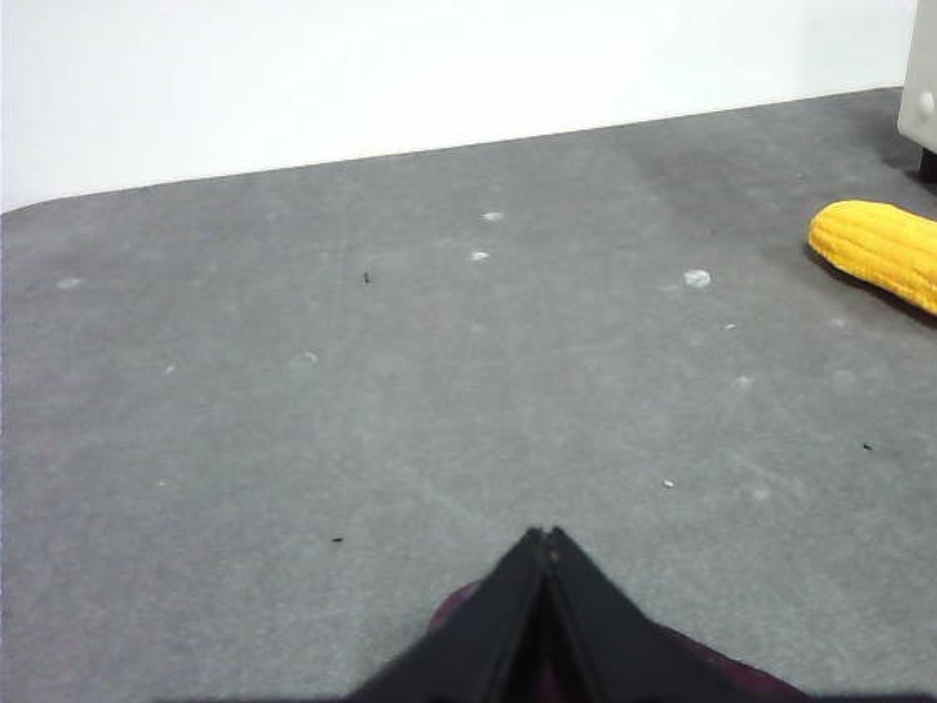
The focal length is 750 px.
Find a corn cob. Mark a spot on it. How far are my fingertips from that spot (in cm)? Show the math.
Where the fingertips would meet: pixel (550, 581), depth ≈ 12.3 cm
Corn cob: pixel (917, 260), depth ≈ 38.1 cm
Forward = object depth - fingertip depth = 38.1 - 12.3 = 25.8 cm
Right of the fingertips ≈ 18.7 cm
Down from the fingertips ≈ -10.0 cm
Total distance = √(forward² + right² + down²) = √(25.8² + 18.7² + (-10.0)²) = 33.4 cm
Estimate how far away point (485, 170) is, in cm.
65.3
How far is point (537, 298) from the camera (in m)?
0.451
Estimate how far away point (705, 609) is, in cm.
25.5
